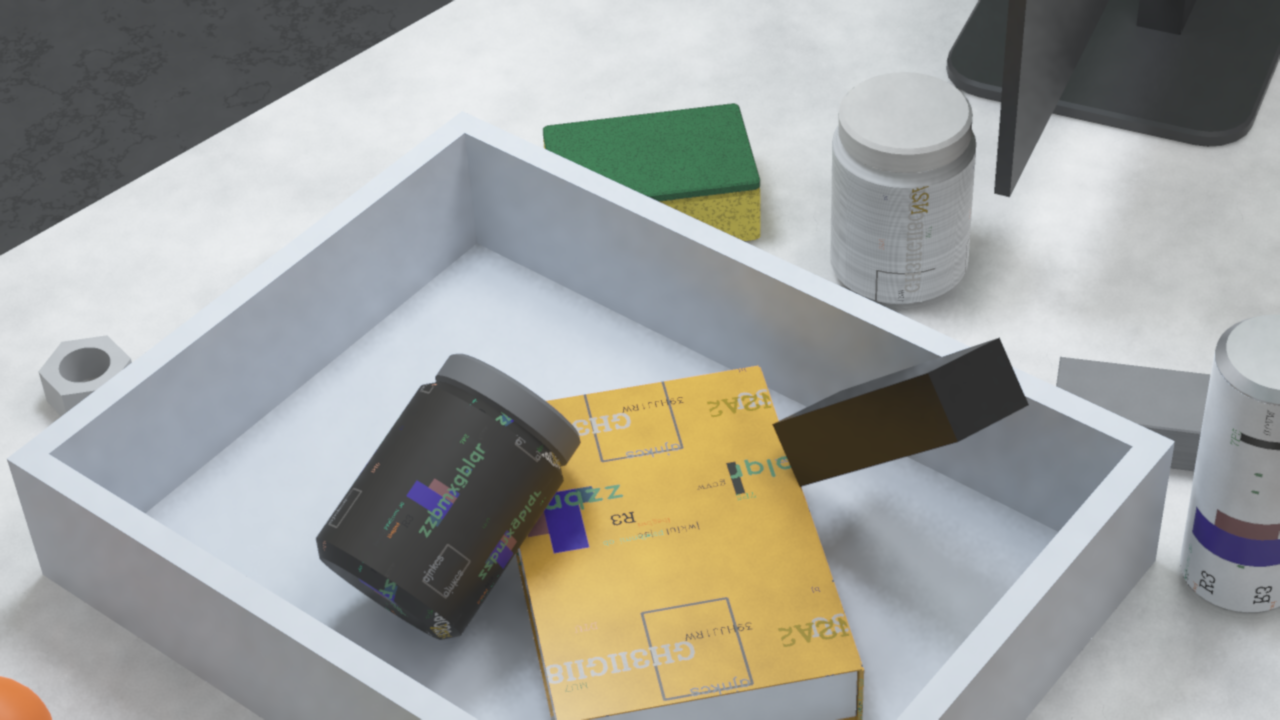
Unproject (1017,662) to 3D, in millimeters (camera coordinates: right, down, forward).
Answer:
(152, 122, 971)

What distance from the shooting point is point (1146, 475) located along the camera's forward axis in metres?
1.010

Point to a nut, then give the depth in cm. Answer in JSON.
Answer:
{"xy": [79, 368], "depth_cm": 118.1}

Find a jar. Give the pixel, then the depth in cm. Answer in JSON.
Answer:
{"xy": [449, 496], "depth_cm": 100.4}

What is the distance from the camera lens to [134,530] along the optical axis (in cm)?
100.9

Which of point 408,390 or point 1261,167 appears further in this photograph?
point 1261,167

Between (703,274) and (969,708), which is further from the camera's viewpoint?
(703,274)

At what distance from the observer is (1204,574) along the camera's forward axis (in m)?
1.042

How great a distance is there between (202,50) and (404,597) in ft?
5.944

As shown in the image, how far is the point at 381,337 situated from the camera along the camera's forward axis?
1.197 m

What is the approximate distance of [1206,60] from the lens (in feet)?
4.344

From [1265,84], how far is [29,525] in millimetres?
690

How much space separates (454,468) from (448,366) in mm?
52

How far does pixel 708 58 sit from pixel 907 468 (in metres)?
0.339

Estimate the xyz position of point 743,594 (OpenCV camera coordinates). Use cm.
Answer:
(4.4, 9.9, 102.0)

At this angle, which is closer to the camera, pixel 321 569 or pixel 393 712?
pixel 393 712

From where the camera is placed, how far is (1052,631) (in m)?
0.992

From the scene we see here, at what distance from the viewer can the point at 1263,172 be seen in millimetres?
1268

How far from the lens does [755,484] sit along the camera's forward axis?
1067 mm
